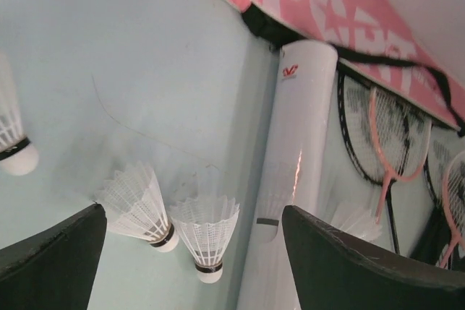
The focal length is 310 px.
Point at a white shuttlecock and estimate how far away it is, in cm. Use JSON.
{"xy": [205, 216], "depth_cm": 27.7}
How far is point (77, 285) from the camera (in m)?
0.12
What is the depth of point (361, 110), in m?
0.48
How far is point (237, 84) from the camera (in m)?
0.35
